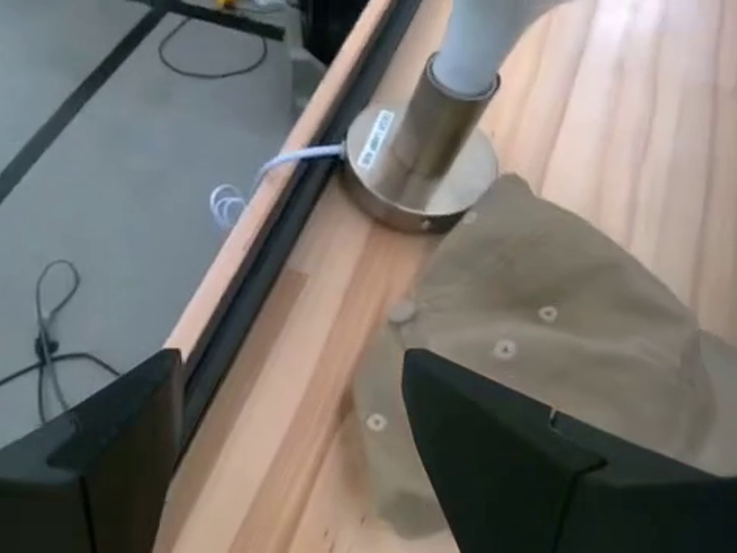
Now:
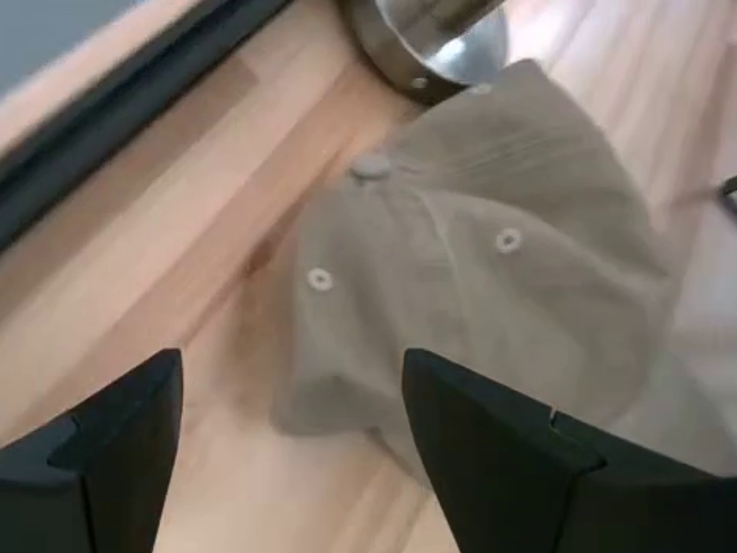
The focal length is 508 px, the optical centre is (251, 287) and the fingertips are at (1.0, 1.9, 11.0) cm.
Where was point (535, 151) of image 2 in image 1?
[529, 252]
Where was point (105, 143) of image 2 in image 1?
[223, 360]
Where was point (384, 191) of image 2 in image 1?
[415, 329]
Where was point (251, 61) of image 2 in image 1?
[298, 265]
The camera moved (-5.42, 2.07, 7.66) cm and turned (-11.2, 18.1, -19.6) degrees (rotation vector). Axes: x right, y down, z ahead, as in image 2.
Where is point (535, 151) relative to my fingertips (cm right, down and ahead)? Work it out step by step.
In image 1: (529, 252)
Lens distortion: small
Without the rotation = (529, 252) rotated by (11.2, -18.1, 19.6) degrees = (363, 222)
Shift in x = 363 − 535 = -172 px
Pixels from centre = 363 − 251 = 112 px
Depth = (focal length × move right − pixels from centre × move ahead) ÷ shift = (508 × (-5.42) − 112 × 7.66) ÷ (-172) = (-2753.36 − 857.92) ÷ (-172) = -3611.28 ÷ (-172) = 21.0 cm
Right of the camera ≈ 11.9 cm
Down from the camera ≈ -5.7 cm
Offset = (right, down, depth) − fingertips = (11.9, -5.7, 21.0) − (1.0, 1.9, 11.0) = (10.9, -7.6, 10.0) cm
Between the fingers? no
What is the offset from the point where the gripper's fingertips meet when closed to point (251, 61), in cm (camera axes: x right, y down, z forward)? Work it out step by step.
In image 1: (298, 265)
Lens distortion: small
Without the rotation = (298, 265) rotated by (11.2, -18.1, 19.6) degrees = (160, 153)
Shift in y = 153 − 61 = 92 px
Pixels from centre = 153 − 287 = -134 px
Depth = (focal length × move down − pixels from centre × move ahead) ÷ shift = (508 × 2.07 − (-134) × 7.66) ÷ 92 = (1051.56 − (-1026.44)) ÷ 92 = 2078 ÷ 92 = 22.6 cm
Right of the camera = (x − centre x) × depth ÷ focal length = (251 − 251) × 22.6 ÷ 508 = 0.0 cm
Down from the camera = (y − centre y) × depth ÷ focal length = (61 − 287) × 22.6 ÷ 508 = -10.1 cm
Offset = (right, down, depth) − fingertips = (0.0, -10.1, 22.6) − (1.0, 1.9, 11.0) = (-1.0, -12.0, 11.6) cm
Between the fingers? no
